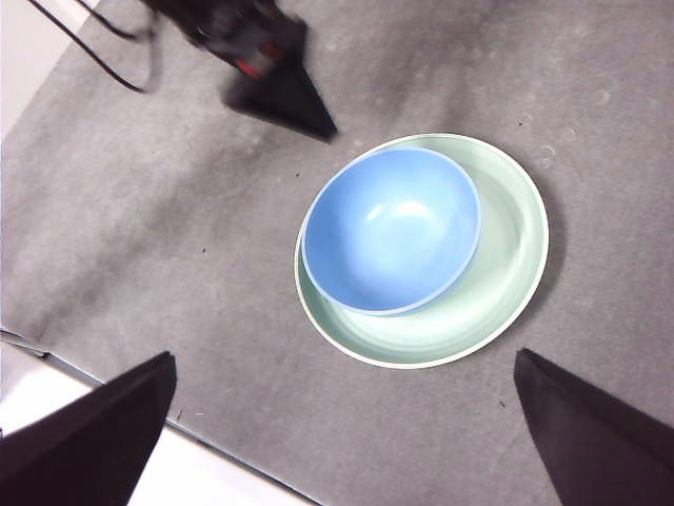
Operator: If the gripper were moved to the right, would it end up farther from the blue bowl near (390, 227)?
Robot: no
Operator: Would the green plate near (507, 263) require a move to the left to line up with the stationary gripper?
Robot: yes
